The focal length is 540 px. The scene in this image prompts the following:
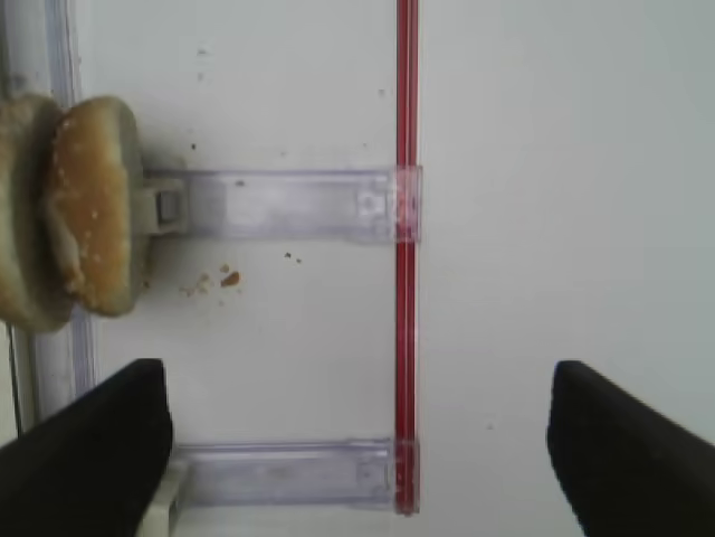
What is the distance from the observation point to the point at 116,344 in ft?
0.908

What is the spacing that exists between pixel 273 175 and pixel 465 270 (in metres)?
0.107

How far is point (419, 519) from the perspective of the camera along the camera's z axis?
0.294 m

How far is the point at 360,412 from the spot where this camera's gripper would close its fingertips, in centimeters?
17.4

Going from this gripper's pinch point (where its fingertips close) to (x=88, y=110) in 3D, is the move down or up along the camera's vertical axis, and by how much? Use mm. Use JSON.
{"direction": "up", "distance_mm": 83}

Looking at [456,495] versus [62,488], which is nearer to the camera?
[62,488]

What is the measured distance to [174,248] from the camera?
0.271m

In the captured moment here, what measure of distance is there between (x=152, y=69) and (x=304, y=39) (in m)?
0.073

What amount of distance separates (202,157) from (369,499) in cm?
19.7

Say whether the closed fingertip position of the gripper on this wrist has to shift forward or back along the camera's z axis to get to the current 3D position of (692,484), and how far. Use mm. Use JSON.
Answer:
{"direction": "back", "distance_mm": 47}

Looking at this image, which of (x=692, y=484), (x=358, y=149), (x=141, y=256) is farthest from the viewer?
(x=358, y=149)

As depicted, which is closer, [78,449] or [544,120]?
[78,449]

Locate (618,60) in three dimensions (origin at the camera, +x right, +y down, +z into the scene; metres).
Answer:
(0.124, -0.092, 0.265)

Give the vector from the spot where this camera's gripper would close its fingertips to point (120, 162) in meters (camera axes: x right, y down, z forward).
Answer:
(-0.082, -0.063, 0.069)

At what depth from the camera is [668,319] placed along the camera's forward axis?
28.4 centimetres

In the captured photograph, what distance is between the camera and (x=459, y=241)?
0.275m

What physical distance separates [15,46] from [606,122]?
283mm

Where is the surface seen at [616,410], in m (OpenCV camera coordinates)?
(0.043, 0.027, 0.094)

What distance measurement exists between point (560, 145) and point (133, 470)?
23.7 centimetres

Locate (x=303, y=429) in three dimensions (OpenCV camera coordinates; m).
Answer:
(-0.030, 0.093, 0.286)

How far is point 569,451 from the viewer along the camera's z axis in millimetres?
109

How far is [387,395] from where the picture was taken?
0.285m

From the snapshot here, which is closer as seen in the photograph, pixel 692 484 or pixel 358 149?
pixel 692 484

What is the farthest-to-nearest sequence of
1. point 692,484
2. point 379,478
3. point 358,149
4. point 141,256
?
point 379,478 → point 358,149 → point 141,256 → point 692,484

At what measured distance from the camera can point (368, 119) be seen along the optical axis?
0.871 ft

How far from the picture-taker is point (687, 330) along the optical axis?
28.5cm

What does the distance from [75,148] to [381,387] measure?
0.180 metres
